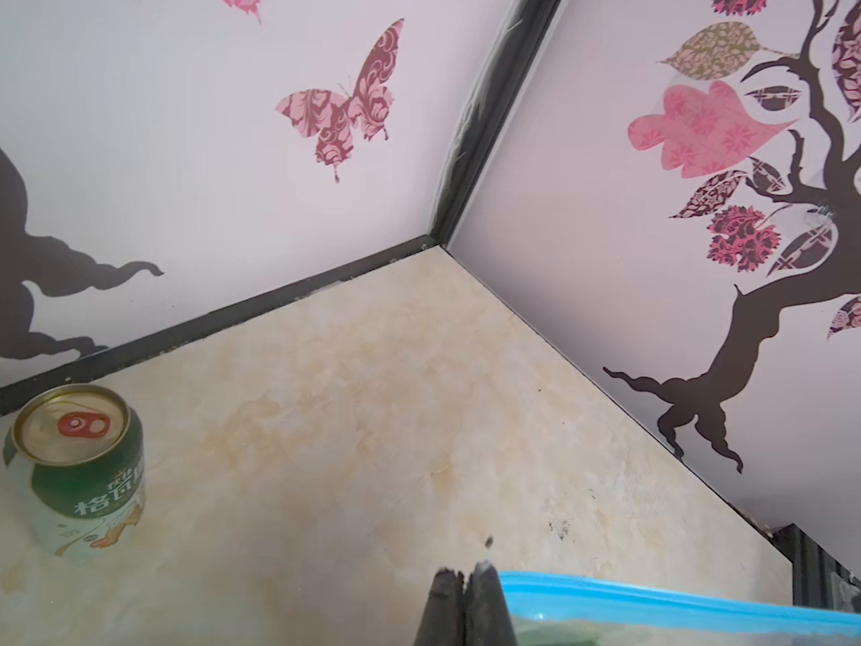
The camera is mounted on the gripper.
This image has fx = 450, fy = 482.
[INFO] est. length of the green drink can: 11.2 centimetres
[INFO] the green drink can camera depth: 25.9 centimetres
